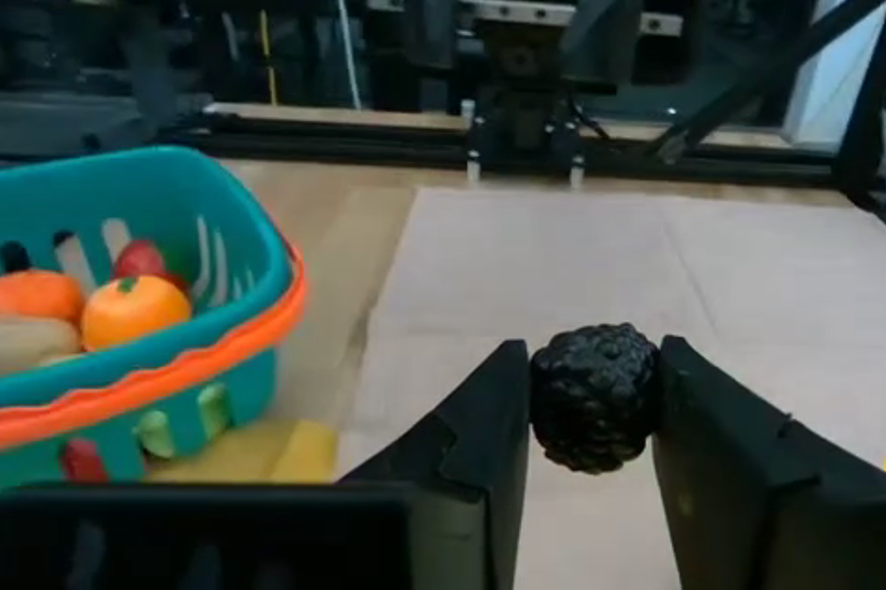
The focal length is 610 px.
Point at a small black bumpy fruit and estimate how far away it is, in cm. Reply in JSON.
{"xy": [592, 397], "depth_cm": 9.4}
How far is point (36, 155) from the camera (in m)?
2.377
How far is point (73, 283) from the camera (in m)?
0.356
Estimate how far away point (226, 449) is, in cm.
30.0
